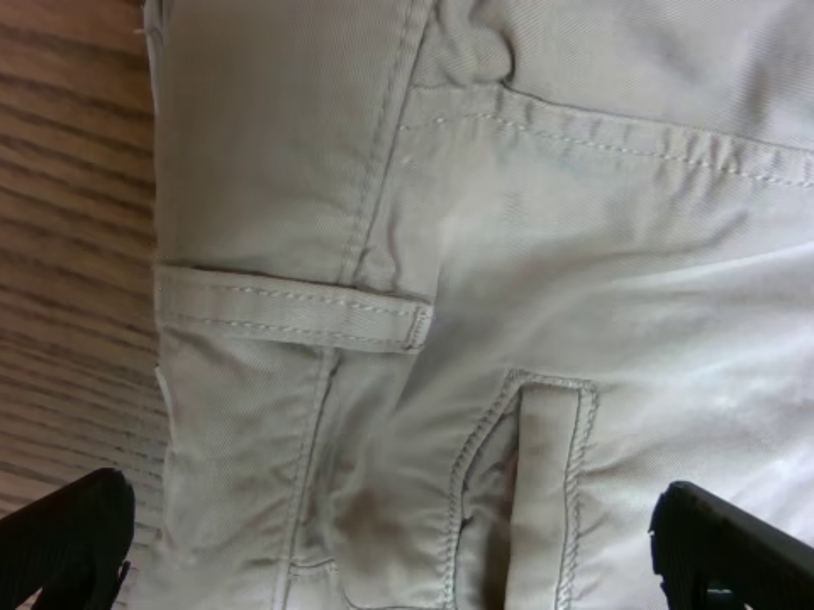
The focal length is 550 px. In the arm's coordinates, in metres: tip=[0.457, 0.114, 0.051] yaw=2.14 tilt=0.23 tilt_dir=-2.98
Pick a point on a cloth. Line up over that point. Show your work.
Cloth: at (548, 219)
Spot straight below the gripper: (380, 408)
Offset right in the image ≈ 0.039 m
Offset up in the image ≈ 0.045 m
Image right, in the arm's axes = (cos(yaw), sin(yaw)) = (cos(2.14), sin(2.14)) = (-0.539, 0.842)
Image up, in the arm's axes = (-sin(yaw), cos(yaw)) = (-0.842, -0.539)
Move = offset right × image right + offset up × image up = 0.039 × (-0.539, 0.842) + 0.045 × (-0.842, -0.539) = (-0.059, 0.009) m
Goal = tip + move = (0.457, 0.114) + (-0.059, 0.009) = (0.398, 0.123) m
Distance to move = √((-0.059)² + 0.009²) = 0.060 m
Lined up already (within 0.02 m)? 0.060 ≥ 0.02, so no
